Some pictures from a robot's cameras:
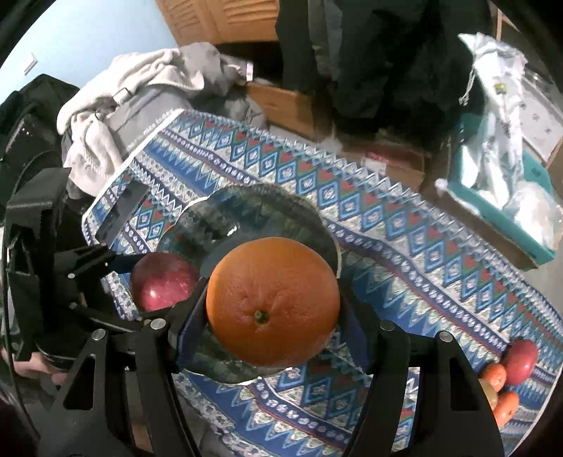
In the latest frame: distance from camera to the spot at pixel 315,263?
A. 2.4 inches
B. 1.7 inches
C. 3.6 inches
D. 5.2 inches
C
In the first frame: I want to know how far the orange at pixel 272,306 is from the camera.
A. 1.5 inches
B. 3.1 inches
B
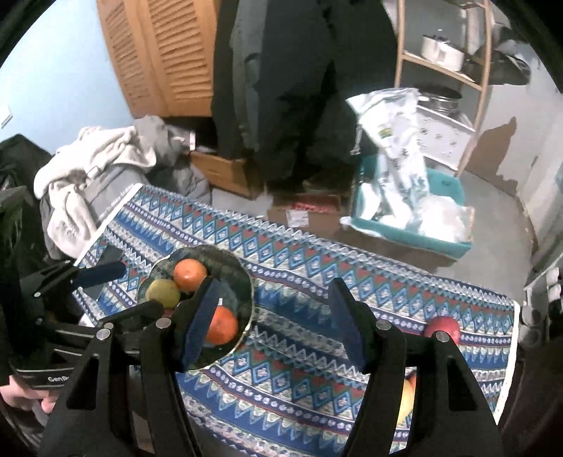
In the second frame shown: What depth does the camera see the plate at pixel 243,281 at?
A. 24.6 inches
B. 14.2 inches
B
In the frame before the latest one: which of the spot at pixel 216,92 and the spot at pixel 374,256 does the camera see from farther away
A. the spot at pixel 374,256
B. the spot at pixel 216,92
B
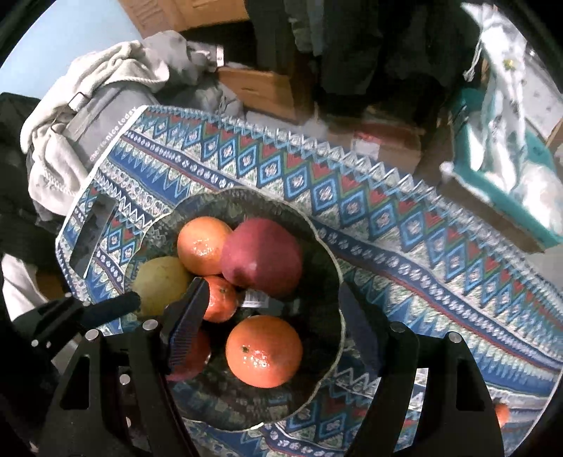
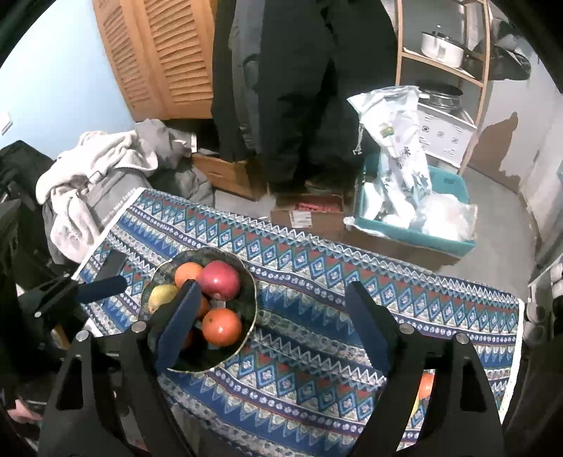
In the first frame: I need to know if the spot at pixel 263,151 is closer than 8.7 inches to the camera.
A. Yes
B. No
B
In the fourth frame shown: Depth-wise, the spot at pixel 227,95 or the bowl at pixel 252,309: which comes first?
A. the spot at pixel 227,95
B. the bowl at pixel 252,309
B
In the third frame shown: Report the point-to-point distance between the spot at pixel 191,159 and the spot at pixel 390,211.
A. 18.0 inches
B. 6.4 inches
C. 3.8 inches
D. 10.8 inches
D
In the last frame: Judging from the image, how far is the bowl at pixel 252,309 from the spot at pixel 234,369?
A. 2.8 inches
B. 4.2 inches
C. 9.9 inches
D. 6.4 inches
B
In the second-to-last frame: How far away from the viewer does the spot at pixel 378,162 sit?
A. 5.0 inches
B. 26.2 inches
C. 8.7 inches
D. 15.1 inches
C
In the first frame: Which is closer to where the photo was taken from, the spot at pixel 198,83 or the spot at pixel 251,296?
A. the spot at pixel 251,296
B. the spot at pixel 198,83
A
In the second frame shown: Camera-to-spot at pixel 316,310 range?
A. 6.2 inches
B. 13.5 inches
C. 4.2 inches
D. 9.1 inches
B
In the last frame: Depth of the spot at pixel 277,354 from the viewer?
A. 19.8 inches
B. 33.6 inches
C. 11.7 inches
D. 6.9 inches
C
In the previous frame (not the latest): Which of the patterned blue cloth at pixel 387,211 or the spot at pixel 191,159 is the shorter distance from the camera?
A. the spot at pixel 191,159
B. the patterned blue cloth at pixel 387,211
B
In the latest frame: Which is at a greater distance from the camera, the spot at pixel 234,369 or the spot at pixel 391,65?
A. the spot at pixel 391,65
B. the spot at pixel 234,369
A
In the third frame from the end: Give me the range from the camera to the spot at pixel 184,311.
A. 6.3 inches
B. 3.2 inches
B
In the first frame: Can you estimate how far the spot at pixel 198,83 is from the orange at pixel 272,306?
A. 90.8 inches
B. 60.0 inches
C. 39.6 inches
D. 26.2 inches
D
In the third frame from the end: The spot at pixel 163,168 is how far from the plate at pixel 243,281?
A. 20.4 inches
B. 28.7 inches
B
